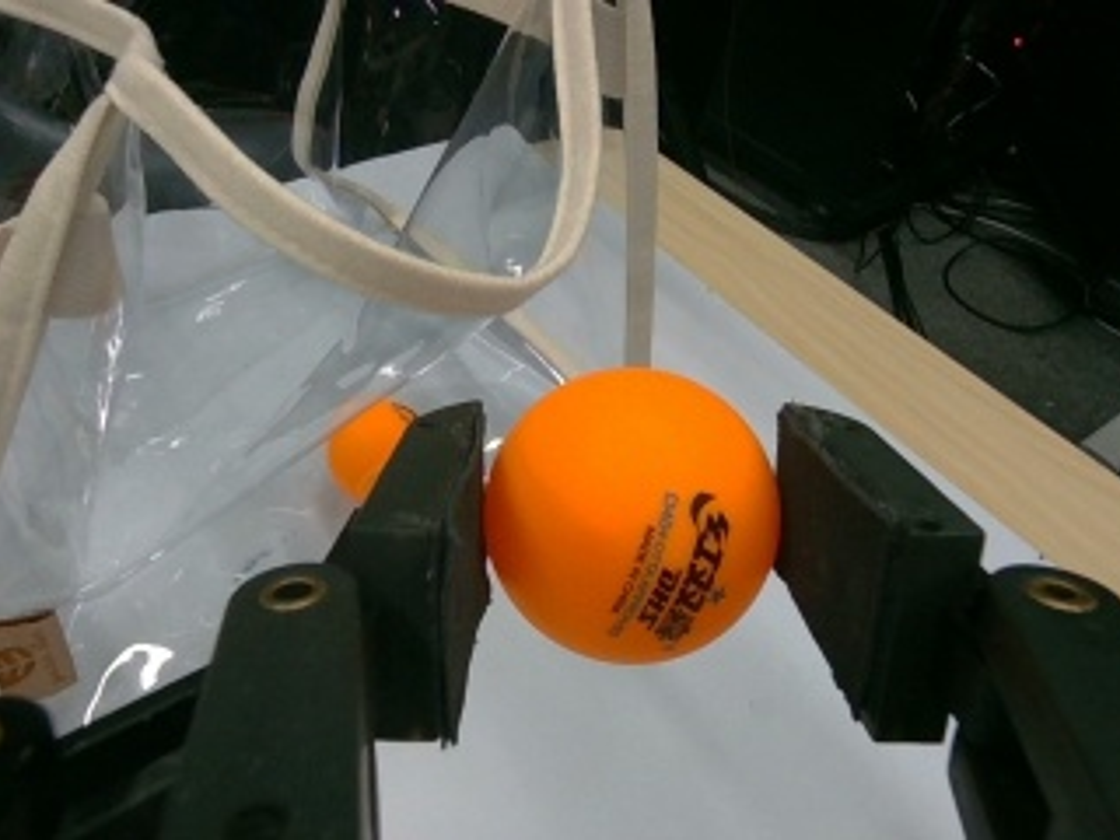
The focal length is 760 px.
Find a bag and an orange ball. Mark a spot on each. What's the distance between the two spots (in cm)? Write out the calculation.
Bag: at (145, 351), depth ≈ 34.4 cm
Orange ball: at (362, 446), depth ≈ 27.5 cm
Gap across the image ≈ 12.5 cm
Depth gap = 34.4 − 27.5 = 6.9 cm
Straight-line distance = √(gap across the image² + depth gap²) = √(12.5² + 6.9²) = 14.3 cm
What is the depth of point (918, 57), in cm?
139.1
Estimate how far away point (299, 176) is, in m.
0.398
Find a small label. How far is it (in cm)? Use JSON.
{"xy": [26, 645], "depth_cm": 20.8}
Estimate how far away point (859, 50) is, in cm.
137.3
